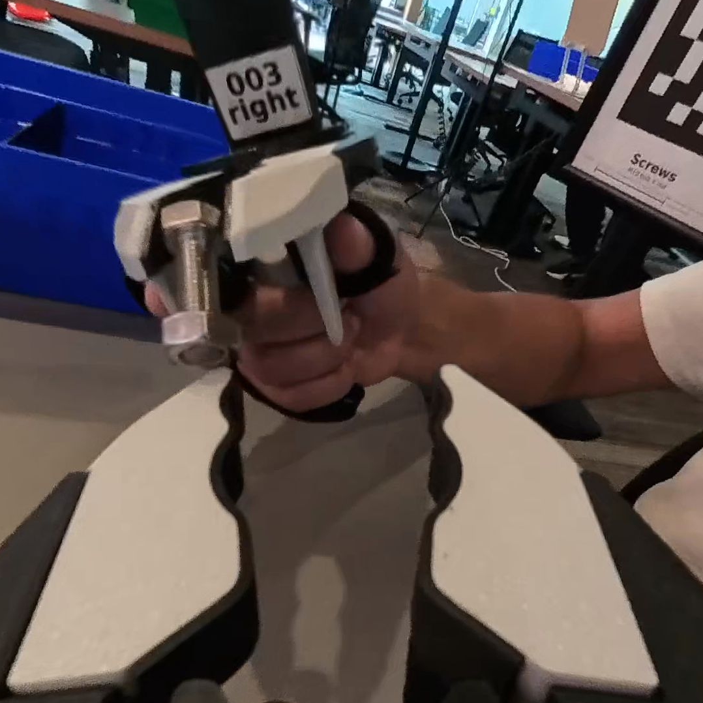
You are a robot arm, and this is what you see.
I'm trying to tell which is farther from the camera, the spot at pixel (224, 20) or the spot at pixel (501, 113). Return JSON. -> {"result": "spot at pixel (501, 113)"}
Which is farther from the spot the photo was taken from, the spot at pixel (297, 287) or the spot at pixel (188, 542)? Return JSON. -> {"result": "spot at pixel (297, 287)"}
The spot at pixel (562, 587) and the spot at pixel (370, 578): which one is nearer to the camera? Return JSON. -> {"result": "spot at pixel (562, 587)"}
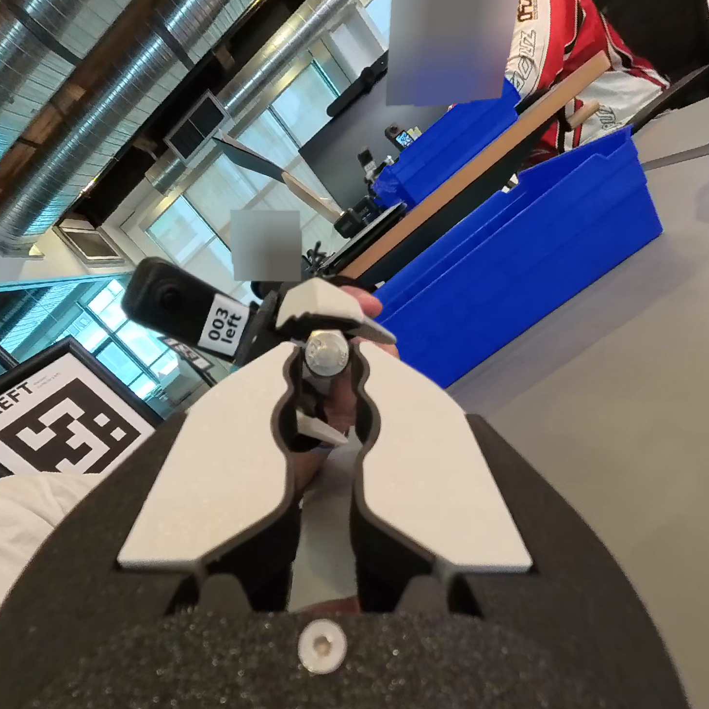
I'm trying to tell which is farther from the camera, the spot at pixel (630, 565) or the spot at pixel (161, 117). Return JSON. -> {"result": "spot at pixel (161, 117)"}
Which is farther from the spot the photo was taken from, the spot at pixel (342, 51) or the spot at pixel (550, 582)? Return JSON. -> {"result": "spot at pixel (342, 51)"}
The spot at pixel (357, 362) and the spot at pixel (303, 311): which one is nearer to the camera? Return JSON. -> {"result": "spot at pixel (357, 362)"}
